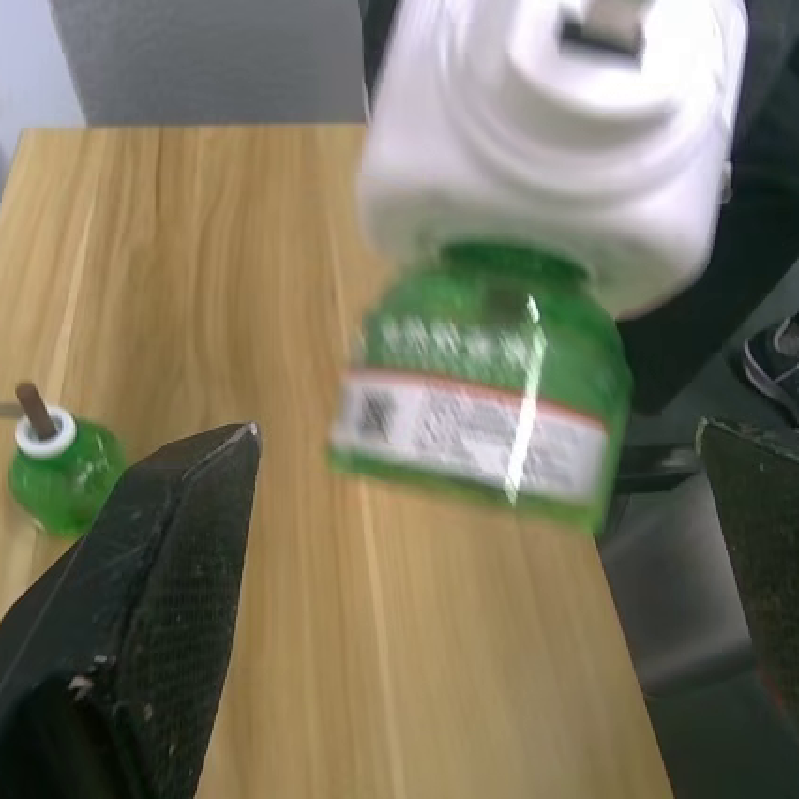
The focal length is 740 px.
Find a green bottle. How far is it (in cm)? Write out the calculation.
Position in the image: (486, 391)
Opposite edges: (363, 339), (626, 407)
Span in pixels = sqrt((626 - 363)^2 + (407 - 339)^2) = 272 px
Physical span ≈ 3.6 cm
Distance = focal length * physical span / span in pixels = 740 * 3.6 / 272 = 9.8 cm
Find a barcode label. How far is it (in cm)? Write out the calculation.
Position in the image: (452, 428)
Opposite edges: (346, 403), (600, 461)
Span in pixels = sqrt((600 - 346)^2 + (461 - 403)^2) = 261 px
Physical span ≈ 3.4 cm
Distance = focal length * physical span / span in pixels = 740 * 3.4 / 261 = 9.6 cm
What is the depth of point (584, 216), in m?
0.089
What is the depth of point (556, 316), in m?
0.094
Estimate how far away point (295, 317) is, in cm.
39.6
